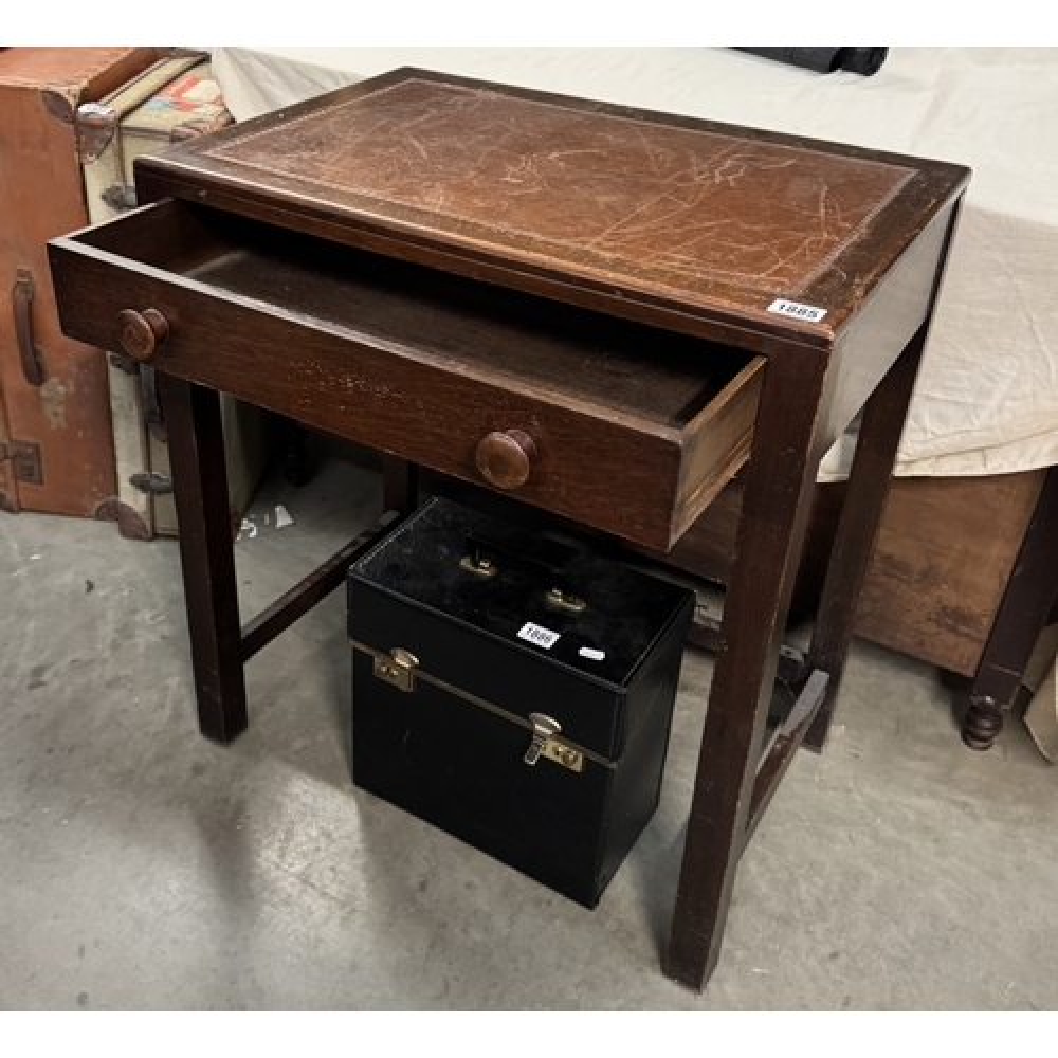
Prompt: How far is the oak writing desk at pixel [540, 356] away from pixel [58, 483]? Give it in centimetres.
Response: I get 97.2 centimetres.

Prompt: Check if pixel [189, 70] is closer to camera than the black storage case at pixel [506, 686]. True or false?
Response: false

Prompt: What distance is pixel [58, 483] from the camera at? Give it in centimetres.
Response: Roughly 246.1 centimetres from the viewpoint.

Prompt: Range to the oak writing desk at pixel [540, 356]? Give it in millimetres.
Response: It's 1713 millimetres away.

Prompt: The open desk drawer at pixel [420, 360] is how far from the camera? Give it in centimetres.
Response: About 153.4 centimetres from the camera.

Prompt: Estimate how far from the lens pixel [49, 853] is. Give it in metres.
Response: I'd say 1.959 metres.

